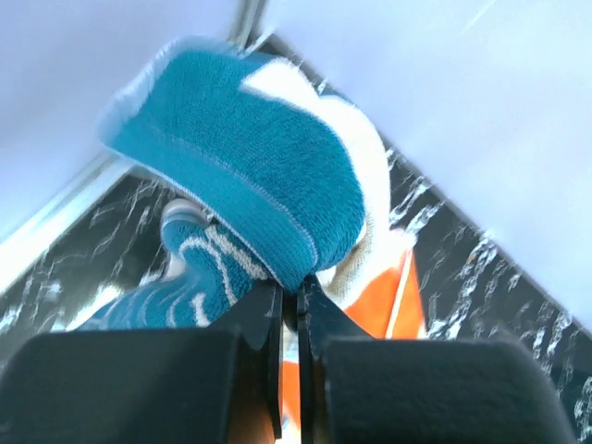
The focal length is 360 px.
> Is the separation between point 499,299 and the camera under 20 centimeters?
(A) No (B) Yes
A
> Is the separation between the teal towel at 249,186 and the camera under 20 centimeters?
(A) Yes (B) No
A
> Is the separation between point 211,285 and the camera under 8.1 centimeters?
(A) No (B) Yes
A
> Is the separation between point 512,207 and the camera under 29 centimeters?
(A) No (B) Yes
A
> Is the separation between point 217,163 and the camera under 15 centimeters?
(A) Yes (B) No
A
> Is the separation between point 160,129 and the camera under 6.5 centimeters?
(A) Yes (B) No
B
